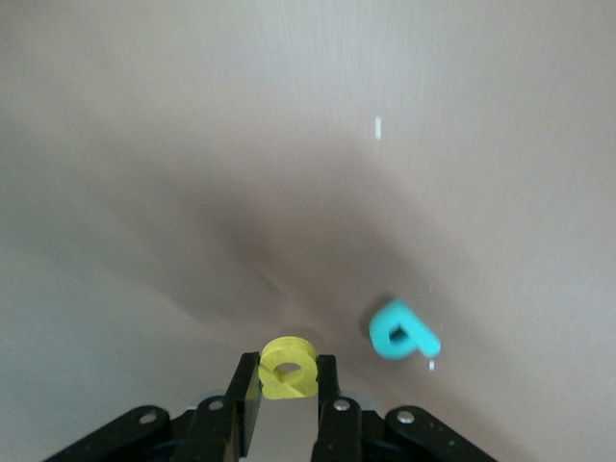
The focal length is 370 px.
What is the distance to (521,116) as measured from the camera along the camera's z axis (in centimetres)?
15.7

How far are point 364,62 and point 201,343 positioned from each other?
0.503 feet

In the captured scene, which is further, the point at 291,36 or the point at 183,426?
the point at 291,36

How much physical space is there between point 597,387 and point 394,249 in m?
0.133

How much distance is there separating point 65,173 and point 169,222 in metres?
0.051

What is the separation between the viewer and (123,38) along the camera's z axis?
0.152m

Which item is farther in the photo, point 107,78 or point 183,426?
point 107,78

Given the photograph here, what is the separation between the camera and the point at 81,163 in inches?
6.56

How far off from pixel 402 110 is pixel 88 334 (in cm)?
18.9

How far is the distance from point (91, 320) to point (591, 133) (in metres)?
0.250

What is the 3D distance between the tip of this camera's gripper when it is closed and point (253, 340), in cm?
3.3

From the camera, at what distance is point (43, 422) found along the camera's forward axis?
208 mm

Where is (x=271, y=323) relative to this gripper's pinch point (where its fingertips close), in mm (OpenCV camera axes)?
(-9, -18, 22)

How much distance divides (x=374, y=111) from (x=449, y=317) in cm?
10.5

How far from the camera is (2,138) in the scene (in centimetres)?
16.5

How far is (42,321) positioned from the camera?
0.624ft

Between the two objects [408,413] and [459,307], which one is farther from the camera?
[459,307]

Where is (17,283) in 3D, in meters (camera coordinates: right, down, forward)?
(-0.146, 0.024, 0.184)

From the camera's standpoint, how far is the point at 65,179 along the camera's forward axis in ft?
0.554

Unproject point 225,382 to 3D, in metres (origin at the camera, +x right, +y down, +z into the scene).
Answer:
(-0.045, 0.078, 0.197)

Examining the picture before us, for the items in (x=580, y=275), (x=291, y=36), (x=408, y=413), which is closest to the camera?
(x=408, y=413)

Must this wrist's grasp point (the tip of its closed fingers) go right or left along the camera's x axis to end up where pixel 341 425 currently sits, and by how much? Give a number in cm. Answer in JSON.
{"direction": "right", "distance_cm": 1.9}

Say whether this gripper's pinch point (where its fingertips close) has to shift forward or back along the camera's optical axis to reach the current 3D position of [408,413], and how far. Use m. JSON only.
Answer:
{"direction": "back", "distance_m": 0.055}

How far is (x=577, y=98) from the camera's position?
0.506ft

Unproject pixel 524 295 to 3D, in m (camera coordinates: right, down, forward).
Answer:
(0.103, 0.029, 0.179)

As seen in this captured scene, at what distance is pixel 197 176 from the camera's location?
0.167m

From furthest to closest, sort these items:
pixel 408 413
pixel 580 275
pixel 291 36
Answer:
pixel 580 275
pixel 291 36
pixel 408 413
